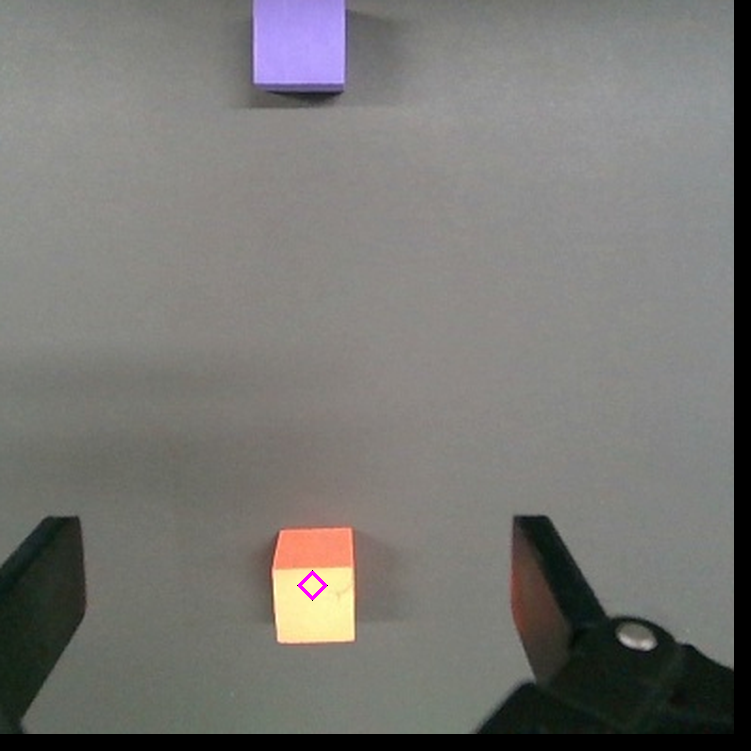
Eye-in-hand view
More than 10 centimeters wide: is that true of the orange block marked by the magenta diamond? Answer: No
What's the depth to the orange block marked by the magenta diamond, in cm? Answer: 54.6 centimeters
